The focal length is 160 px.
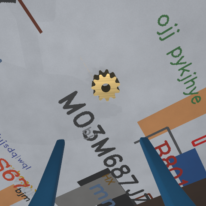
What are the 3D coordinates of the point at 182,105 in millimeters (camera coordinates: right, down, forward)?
(83, 2, 177)

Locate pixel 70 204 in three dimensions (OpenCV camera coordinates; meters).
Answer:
(-0.047, 0.144, 0.227)

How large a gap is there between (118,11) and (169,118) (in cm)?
11.9

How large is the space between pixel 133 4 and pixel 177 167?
18.9 cm

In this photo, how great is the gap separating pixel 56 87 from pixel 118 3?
0.10 metres

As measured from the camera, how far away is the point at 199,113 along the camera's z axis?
0.594 feet

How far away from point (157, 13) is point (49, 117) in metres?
0.14

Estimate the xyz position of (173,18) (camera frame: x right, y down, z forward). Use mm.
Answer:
(61, -74, 146)

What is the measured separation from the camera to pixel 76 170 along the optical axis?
0.20 metres

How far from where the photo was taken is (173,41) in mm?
153

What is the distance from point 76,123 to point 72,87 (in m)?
0.04

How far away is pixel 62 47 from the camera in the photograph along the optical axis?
5.93 inches

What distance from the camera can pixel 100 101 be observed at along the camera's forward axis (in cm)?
17.2

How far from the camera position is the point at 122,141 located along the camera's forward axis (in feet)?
0.63

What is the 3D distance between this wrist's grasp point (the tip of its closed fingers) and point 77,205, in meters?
0.16

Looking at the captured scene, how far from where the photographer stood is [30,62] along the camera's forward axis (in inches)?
6.06

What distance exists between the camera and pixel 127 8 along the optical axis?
14.1cm

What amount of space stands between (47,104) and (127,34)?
105 mm

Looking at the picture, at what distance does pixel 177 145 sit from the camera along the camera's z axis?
7.71 inches
